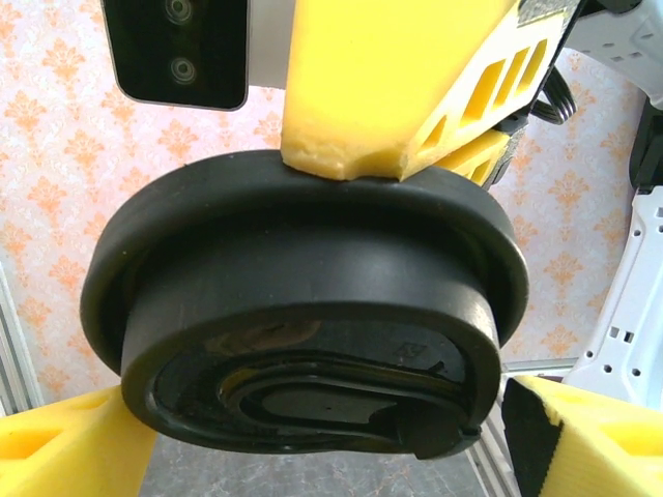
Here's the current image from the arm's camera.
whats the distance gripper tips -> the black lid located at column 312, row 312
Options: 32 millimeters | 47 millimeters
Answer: 47 millimeters
